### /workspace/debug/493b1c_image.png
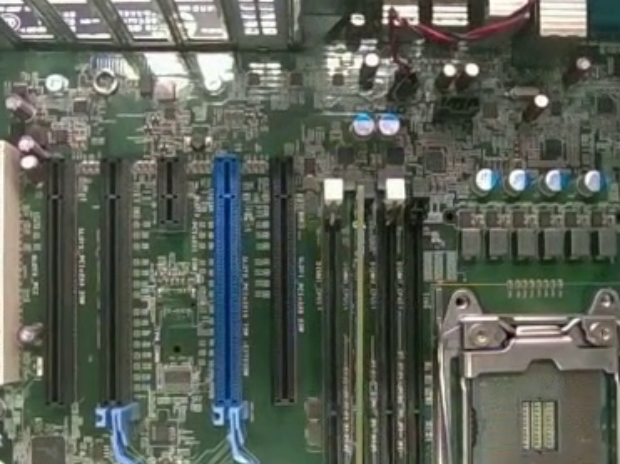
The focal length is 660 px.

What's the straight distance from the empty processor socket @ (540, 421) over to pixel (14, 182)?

212 millimeters.

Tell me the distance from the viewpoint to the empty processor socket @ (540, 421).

238 millimeters.

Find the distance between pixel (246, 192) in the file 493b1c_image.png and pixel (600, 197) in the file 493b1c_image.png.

136 millimeters.

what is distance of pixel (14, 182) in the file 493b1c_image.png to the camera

242 millimeters.

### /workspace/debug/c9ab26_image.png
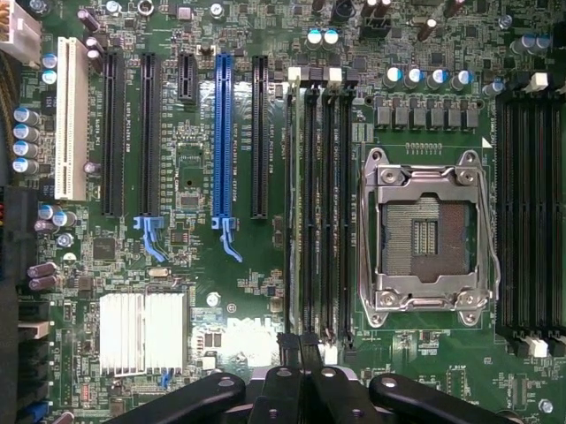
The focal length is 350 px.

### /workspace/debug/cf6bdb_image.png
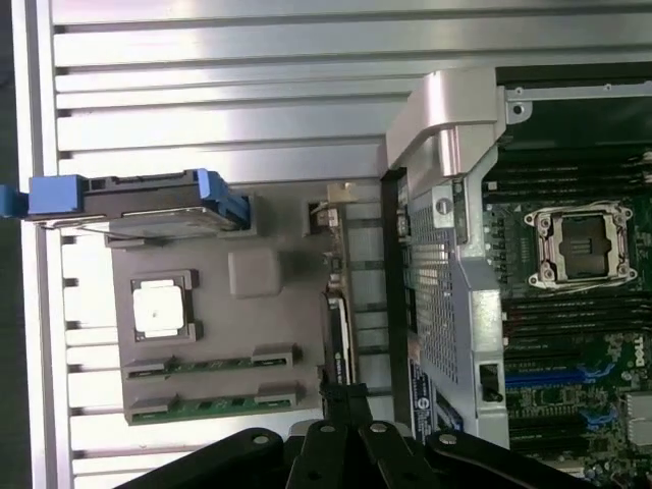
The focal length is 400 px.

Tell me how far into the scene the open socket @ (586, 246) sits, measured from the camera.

364 millimeters.

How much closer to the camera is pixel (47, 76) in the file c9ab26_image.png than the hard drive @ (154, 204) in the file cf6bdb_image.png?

35 millimeters.

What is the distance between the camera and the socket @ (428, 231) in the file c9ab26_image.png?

200 millimeters.

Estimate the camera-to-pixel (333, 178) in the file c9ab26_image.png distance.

199 millimeters.

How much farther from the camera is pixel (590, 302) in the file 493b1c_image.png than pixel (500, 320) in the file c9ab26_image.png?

47 millimeters.

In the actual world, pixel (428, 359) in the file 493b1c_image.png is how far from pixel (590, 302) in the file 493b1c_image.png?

67 millimeters.

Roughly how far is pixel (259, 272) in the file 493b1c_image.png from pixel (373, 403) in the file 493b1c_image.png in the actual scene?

64 millimeters.

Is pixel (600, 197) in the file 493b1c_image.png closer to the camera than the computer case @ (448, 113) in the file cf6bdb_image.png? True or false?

False.

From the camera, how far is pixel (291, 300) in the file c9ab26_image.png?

197 millimeters.

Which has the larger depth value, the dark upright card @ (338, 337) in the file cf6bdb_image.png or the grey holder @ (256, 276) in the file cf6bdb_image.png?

The dark upright card.

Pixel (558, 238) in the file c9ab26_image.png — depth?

202 millimeters.

